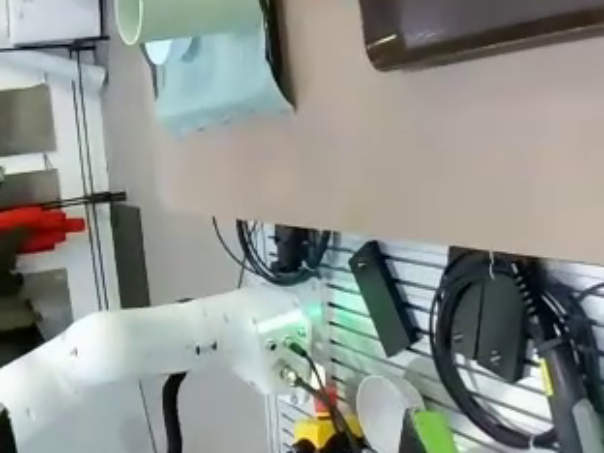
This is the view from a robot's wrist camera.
Estimate how far from the lens pixel [428, 372] is.
About 88.3 centimeters.

As seen in the photo, which lies farther from the camera: pixel [349, 422] or pixel [60, 231]?
Pixel [60, 231].

Which lies at the greater depth: pixel [264, 151] or pixel [562, 142]?
Pixel [264, 151].

Determine whether pixel [204, 283] is positioned at a distance of less than 830 centimeters from the camera. Answer yes or no.
Yes.

What depth would a depth sensor at the camera report for pixel [471, 117]?
About 56.8 centimeters.

